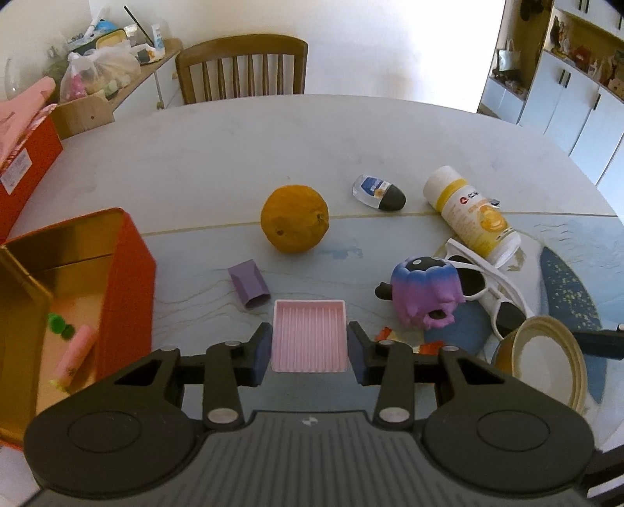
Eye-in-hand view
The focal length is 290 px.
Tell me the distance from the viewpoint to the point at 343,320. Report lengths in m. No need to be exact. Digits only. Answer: 0.15
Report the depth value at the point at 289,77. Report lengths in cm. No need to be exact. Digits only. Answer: 88
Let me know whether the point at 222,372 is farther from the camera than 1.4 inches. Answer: yes
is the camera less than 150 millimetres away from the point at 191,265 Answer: no
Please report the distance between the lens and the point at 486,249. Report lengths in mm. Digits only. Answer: 218
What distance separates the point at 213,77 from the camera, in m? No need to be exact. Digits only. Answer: 0.85
